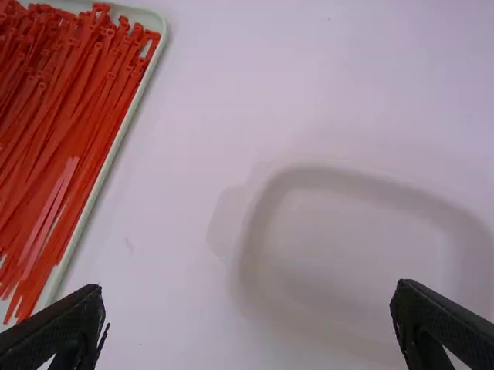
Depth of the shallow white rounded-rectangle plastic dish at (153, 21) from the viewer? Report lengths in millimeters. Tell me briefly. Looks like 346 mm.
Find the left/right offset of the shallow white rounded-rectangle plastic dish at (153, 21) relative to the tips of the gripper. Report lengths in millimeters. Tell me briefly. 112 mm left, approximately.
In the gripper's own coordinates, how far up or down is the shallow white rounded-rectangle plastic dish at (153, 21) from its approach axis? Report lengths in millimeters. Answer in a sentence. Offset is 96 mm up.
